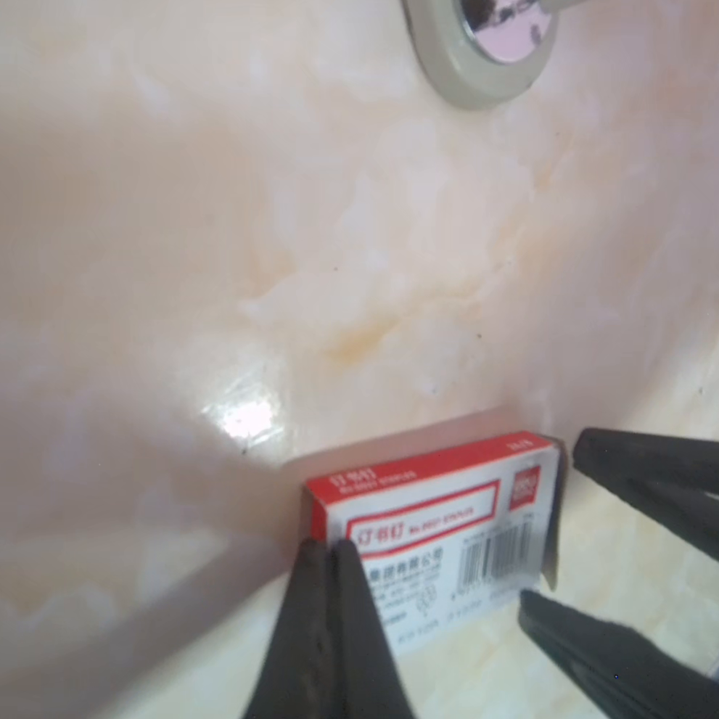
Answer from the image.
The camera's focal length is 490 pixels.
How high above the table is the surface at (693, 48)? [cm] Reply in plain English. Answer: It's 0 cm up.
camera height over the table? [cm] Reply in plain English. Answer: The camera is at 8 cm.
